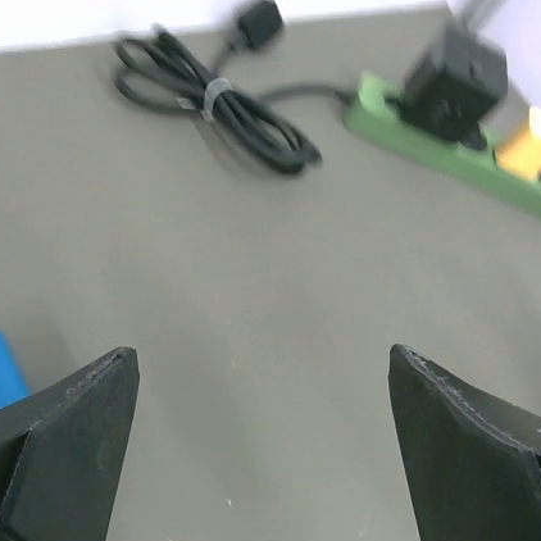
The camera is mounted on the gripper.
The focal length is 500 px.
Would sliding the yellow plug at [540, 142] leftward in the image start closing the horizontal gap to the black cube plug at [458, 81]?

Yes.

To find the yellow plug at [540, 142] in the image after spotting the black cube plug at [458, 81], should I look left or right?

Right.

